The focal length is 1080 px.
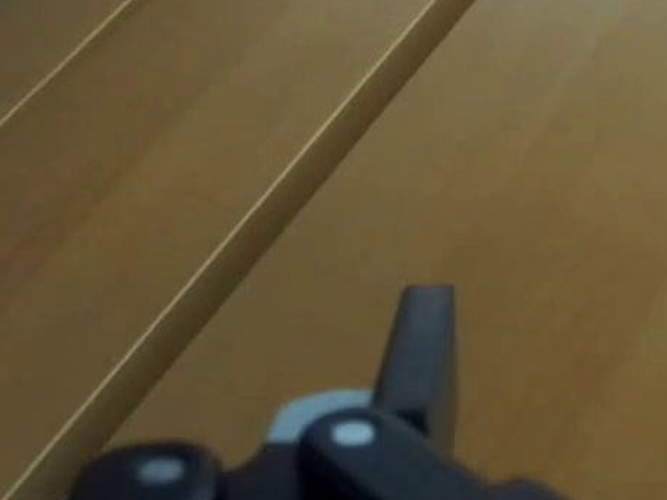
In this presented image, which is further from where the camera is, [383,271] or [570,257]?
[383,271]

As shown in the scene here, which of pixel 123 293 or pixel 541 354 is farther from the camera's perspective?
pixel 123 293

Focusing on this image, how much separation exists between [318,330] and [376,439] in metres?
0.181

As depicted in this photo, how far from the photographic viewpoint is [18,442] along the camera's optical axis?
1.123 feet

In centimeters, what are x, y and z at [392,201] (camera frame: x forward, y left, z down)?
(32.0, -1.8, -1.4)

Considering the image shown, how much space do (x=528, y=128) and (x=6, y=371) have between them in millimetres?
189

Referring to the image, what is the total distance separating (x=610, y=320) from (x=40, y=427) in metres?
0.182

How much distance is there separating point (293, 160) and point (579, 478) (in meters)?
0.183

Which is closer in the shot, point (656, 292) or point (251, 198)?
point (656, 292)

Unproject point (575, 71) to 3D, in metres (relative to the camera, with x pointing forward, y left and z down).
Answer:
(0.311, -0.072, -0.053)

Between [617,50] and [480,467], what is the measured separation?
0.138 meters

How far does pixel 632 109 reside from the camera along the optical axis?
0.934 feet

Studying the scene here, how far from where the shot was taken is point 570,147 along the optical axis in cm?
28.9

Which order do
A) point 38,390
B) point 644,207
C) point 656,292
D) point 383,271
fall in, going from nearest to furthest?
point 656,292 < point 644,207 < point 383,271 < point 38,390

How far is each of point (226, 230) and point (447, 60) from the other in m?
0.091

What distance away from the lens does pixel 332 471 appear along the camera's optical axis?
0.365 feet

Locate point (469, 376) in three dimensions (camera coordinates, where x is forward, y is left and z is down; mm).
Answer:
(253, -32, 30)

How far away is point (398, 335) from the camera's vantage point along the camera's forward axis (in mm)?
142

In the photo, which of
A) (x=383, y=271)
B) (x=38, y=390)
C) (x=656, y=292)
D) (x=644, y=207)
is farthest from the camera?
(x=38, y=390)

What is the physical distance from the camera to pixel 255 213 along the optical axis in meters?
0.361

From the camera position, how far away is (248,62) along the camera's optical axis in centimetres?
44.1

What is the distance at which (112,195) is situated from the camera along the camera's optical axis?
0.423 metres

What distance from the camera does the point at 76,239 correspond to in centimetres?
41.4
